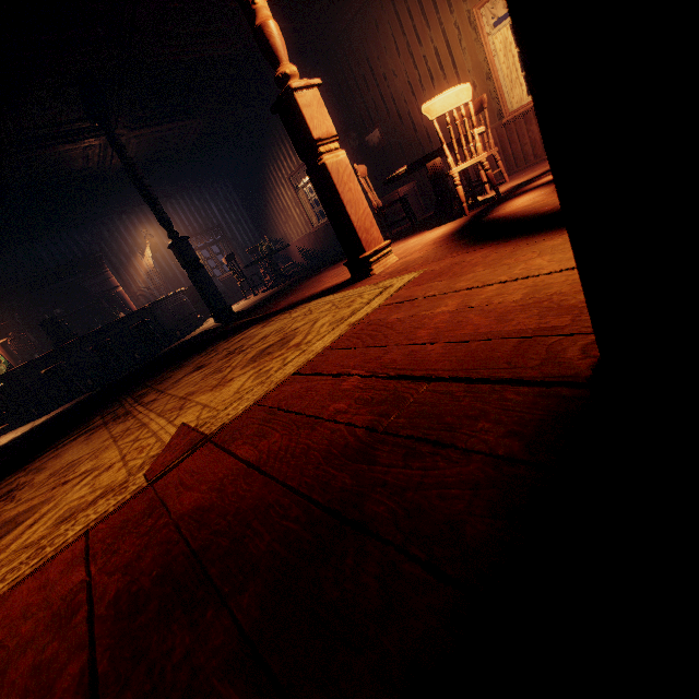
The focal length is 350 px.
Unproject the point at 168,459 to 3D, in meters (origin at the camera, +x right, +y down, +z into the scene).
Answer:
(-0.71, 0.43, 1.38)

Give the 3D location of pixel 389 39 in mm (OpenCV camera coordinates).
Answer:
(725, -5634, 6359)

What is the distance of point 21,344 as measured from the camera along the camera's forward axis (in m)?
8.75

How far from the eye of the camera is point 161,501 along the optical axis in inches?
44.8

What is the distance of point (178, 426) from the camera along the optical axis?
171cm

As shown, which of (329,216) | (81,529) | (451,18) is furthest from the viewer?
(451,18)

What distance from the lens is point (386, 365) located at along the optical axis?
1281mm

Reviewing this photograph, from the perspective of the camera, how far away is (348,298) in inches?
104

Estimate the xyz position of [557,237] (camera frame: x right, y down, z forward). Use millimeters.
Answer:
(1010, -543, 1696)

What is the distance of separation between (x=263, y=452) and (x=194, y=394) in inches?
48.3

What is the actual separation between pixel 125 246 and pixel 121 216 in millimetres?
859

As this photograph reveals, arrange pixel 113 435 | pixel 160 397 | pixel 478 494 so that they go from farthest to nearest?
pixel 160 397
pixel 113 435
pixel 478 494

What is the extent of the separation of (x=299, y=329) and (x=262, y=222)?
11.0m

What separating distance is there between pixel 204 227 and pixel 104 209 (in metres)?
2.75

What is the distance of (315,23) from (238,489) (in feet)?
27.9

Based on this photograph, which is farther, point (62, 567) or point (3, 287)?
point (3, 287)

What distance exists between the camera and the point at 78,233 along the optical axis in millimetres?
9570

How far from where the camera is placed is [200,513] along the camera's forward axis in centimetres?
96

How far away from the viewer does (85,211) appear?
947 cm

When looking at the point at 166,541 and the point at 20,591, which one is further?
the point at 20,591

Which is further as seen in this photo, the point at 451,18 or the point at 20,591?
the point at 451,18

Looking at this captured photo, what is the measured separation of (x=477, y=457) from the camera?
68 centimetres

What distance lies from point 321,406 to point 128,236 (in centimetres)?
1166
